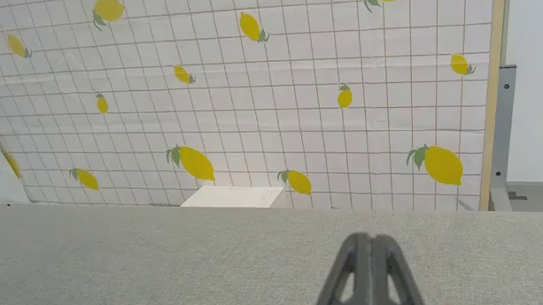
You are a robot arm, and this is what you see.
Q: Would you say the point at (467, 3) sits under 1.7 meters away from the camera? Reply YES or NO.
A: YES
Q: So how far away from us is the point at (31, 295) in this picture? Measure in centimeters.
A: approximately 41.1 centimeters
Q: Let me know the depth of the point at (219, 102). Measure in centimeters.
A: approximately 104.7 centimeters
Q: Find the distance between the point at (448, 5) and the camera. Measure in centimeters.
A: approximately 79.6 centimeters
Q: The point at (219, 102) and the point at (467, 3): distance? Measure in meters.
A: approximately 0.563 meters
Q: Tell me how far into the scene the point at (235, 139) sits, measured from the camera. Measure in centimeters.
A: approximately 107.2 centimeters
